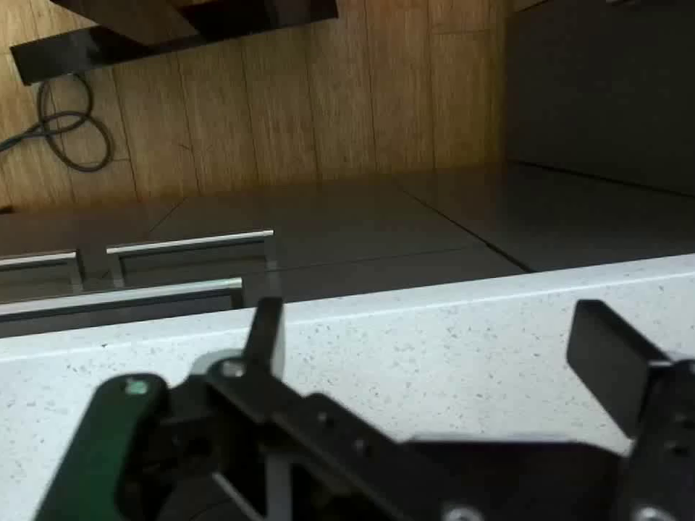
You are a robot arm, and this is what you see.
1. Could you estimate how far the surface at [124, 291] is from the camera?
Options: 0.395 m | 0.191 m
0.395 m
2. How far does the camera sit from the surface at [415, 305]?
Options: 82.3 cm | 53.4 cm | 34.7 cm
34.7 cm
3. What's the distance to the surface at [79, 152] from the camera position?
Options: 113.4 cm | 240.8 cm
113.4 cm
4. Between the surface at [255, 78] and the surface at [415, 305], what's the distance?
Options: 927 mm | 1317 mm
927 mm
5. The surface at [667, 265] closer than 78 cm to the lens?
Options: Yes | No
Yes
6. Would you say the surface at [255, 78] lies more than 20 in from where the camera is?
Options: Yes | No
Yes
